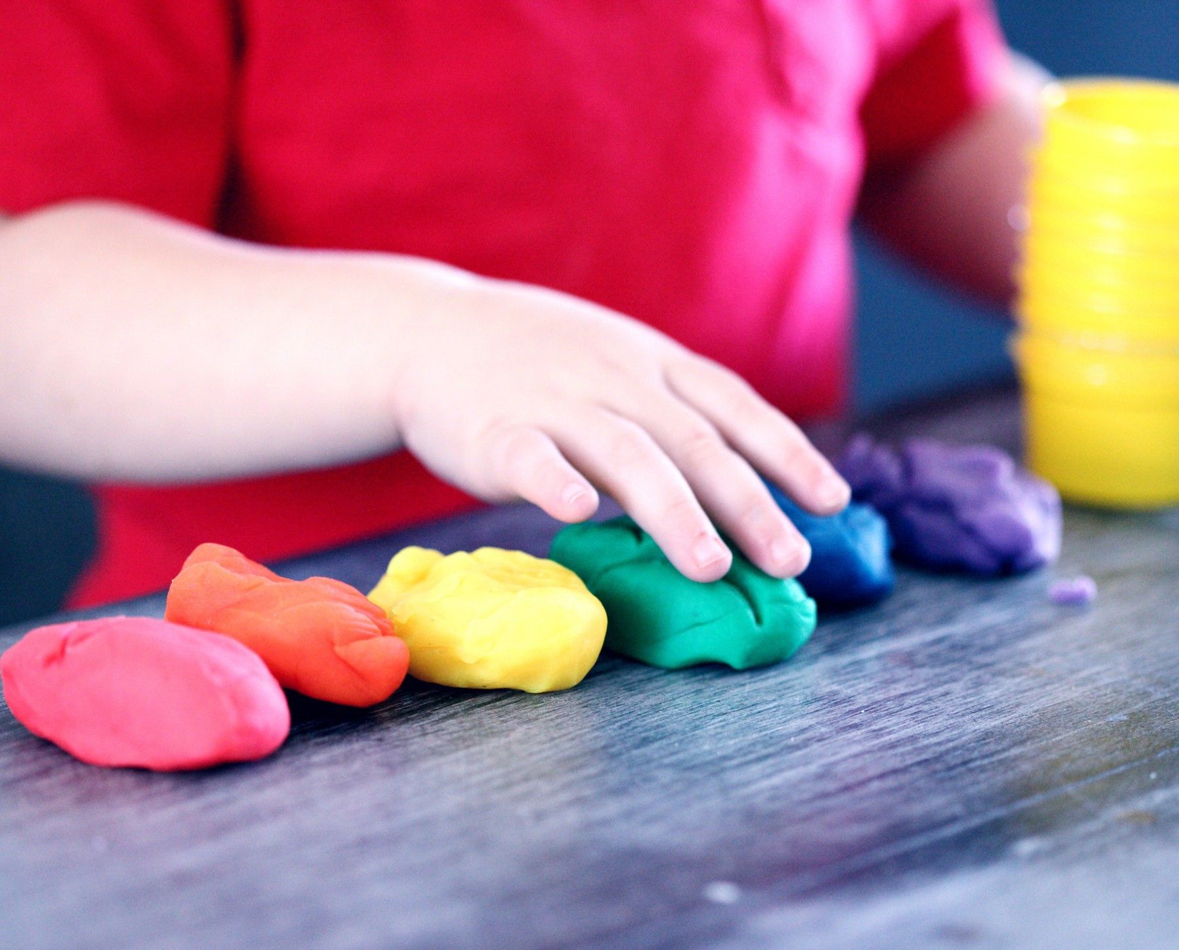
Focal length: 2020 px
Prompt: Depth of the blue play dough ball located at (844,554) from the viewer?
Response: About 46.8 cm

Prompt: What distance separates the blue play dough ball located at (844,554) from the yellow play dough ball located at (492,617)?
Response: About 9.1 cm

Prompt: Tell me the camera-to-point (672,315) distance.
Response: About 63.2 cm

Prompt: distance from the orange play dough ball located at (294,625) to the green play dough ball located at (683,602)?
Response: About 8.5 cm

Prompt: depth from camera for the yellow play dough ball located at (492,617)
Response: About 42.5 cm

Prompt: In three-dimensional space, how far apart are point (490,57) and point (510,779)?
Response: About 26.2 cm

